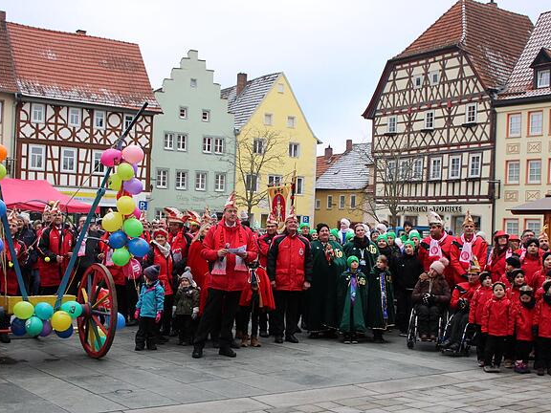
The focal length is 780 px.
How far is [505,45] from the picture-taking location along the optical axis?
4195cm

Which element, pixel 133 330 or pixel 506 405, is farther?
pixel 133 330

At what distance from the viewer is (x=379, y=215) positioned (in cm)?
4594

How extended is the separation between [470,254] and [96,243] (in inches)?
230

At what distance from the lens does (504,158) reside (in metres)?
37.6

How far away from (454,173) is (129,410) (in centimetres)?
3433

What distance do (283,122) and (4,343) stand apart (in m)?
42.5

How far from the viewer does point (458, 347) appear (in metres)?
11.0

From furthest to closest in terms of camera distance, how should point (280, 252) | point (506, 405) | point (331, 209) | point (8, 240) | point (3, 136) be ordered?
1. point (331, 209)
2. point (3, 136)
3. point (280, 252)
4. point (8, 240)
5. point (506, 405)

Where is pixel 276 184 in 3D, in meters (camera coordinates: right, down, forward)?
(0.10, -1.49, 51.96)

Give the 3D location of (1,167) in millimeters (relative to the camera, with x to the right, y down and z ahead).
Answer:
(-3070, -434, 8879)

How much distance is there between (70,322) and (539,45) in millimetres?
34880

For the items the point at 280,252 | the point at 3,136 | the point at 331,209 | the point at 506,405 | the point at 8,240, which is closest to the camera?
the point at 506,405

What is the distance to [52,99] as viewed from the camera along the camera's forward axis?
3967cm

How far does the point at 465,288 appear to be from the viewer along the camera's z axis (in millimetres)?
11287

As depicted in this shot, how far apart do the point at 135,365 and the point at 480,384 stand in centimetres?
405

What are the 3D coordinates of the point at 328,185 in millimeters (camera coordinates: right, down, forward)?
(4094, -1585, 60346)

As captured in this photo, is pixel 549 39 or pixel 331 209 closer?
pixel 549 39

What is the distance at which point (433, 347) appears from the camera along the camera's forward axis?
1177cm

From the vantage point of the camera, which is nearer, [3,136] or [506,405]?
[506,405]

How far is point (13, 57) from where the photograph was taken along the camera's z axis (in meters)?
40.0

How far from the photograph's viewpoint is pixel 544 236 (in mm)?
12671

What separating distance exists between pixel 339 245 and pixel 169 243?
270 centimetres
